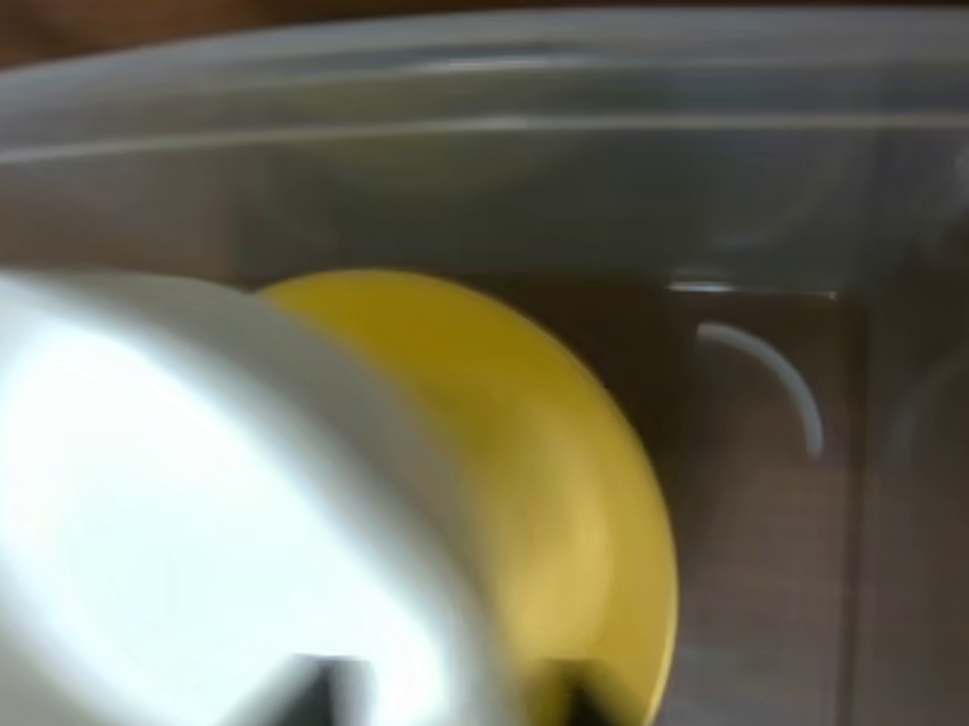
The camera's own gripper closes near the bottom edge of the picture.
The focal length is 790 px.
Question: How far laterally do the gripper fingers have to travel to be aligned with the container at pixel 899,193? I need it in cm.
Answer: It comes to 10.1 centimeters right.

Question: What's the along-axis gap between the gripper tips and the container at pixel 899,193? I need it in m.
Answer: That'd be 0.109 meters.

